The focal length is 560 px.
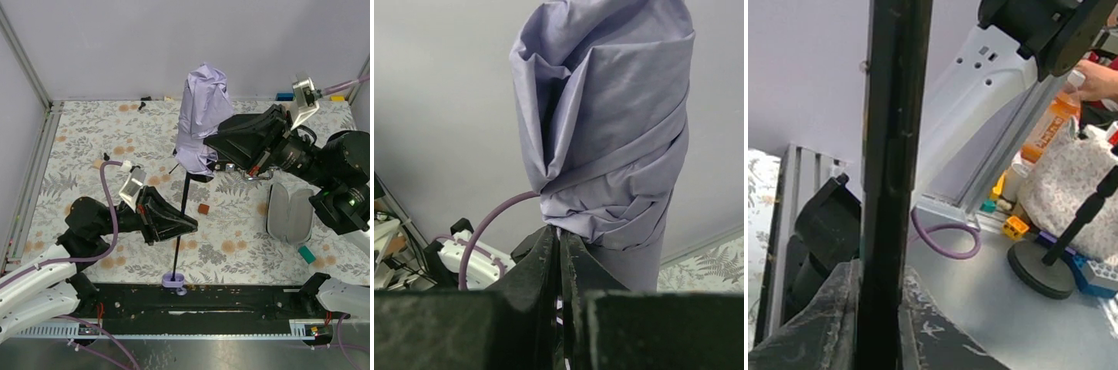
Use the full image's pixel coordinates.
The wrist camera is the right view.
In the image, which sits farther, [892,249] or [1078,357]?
[1078,357]

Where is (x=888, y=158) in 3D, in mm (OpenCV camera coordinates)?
(-7, -4, 92)

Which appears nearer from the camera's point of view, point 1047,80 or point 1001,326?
point 1001,326

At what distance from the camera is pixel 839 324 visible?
98 mm

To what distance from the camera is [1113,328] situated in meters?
0.833

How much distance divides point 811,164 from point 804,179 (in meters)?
0.044

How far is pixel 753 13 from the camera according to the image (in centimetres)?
70.0

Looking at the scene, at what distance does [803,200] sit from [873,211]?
0.644 m

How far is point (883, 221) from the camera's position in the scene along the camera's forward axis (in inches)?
3.84

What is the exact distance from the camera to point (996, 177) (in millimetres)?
874

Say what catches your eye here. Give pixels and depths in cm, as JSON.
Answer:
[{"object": "shaft", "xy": [899, 83], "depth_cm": 8.6}]

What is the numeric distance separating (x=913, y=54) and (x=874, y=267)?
0.039 metres

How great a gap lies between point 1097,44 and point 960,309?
50.2cm

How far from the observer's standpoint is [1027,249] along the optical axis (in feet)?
2.819

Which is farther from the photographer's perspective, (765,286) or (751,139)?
(751,139)

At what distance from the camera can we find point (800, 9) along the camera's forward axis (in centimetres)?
70.9

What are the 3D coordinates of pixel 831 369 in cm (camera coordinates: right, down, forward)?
(-1.5, 2.7, 7.8)

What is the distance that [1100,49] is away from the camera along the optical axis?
98.0 cm
